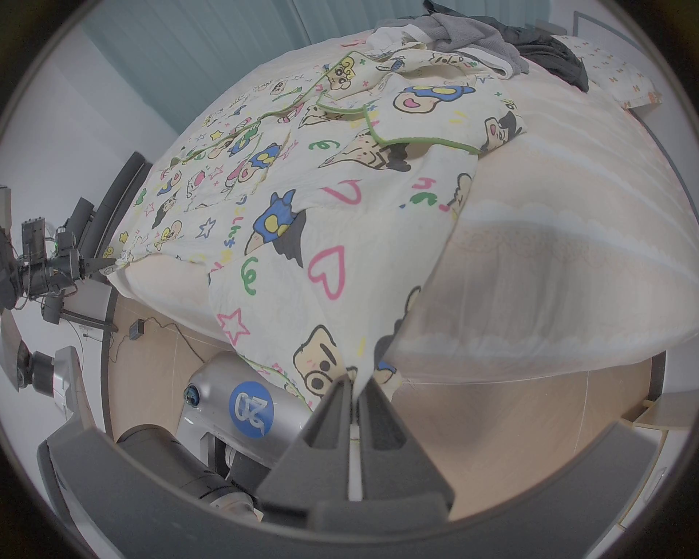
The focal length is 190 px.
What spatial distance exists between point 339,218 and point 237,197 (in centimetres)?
10.3

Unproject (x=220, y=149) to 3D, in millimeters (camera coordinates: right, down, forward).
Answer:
(-177, -178, 193)

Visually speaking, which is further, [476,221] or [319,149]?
[319,149]

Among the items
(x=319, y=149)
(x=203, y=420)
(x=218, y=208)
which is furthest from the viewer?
(x=203, y=420)

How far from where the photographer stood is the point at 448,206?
0.080 metres

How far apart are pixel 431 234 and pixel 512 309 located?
5.6 cm

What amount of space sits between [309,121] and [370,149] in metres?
0.084

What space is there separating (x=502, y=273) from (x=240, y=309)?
0.147m

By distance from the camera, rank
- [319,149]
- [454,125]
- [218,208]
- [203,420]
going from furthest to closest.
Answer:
[203,420] → [218,208] → [319,149] → [454,125]

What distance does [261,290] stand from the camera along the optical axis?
10.3cm

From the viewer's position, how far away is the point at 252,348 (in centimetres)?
10.7

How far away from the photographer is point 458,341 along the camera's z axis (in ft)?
0.280

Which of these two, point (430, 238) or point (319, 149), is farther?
point (319, 149)

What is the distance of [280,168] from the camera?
121mm

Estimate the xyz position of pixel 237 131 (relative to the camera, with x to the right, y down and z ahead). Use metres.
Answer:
(-0.158, -0.208, 0.197)

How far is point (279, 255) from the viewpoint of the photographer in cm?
10.1

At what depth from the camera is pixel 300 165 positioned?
0.372ft

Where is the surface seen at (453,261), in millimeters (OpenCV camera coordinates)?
(50, -9, 83)

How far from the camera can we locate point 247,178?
0.442 ft

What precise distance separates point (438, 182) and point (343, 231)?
53mm

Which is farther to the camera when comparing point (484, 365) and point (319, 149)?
point (319, 149)

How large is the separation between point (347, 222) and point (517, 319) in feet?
0.317

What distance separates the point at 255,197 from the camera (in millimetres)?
119
